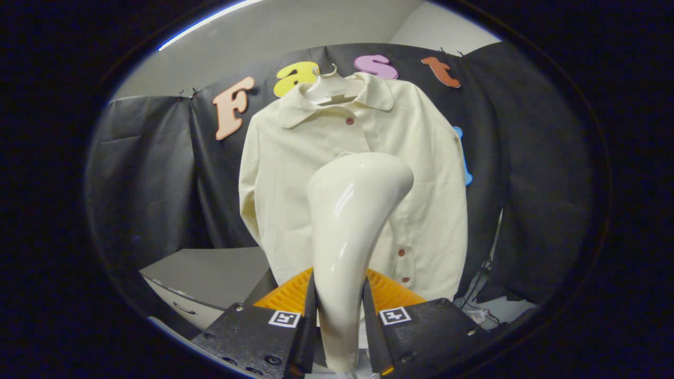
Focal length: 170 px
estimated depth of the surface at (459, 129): 60 cm
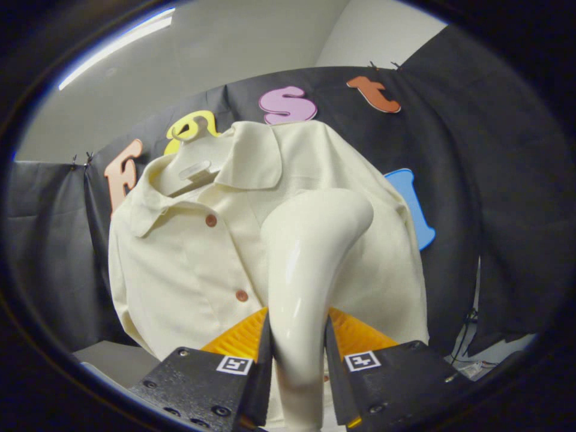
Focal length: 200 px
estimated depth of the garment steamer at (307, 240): 11 cm
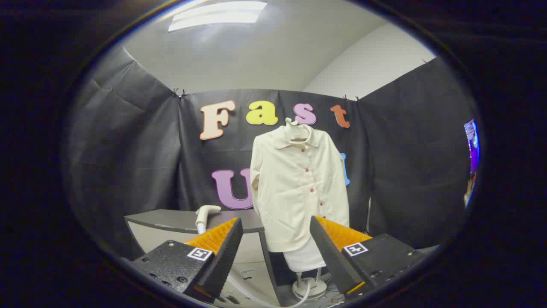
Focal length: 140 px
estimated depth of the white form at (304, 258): 45 cm
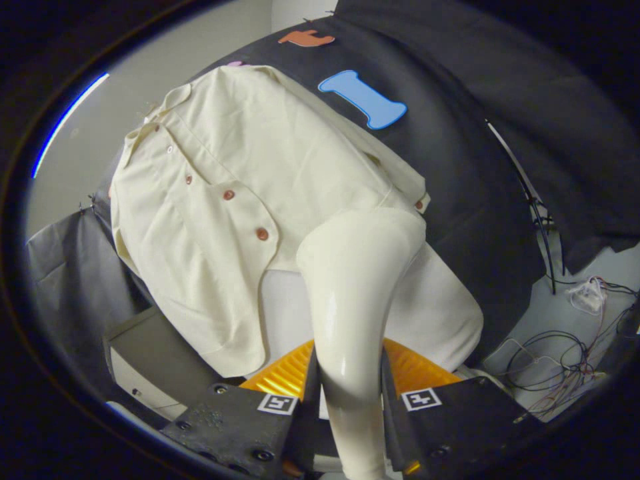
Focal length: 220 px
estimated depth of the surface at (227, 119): 26 cm
